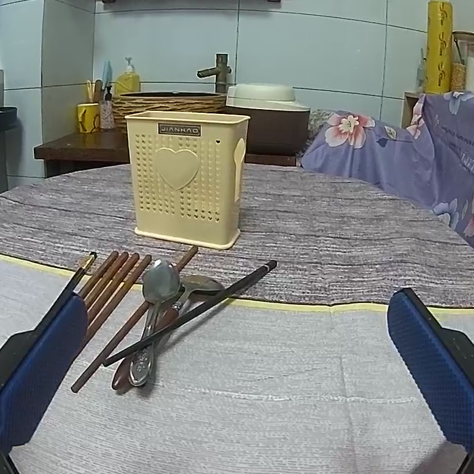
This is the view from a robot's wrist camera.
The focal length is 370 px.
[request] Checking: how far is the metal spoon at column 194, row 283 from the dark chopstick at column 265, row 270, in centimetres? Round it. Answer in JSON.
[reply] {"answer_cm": 8}
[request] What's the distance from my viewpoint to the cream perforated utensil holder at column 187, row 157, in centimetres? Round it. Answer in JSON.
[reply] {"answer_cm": 43}
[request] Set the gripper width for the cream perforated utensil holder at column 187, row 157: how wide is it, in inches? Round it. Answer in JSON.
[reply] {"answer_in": 5}
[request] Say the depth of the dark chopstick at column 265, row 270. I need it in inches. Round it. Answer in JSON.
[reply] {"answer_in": 16}
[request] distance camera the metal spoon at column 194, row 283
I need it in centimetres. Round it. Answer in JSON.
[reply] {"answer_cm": 36}
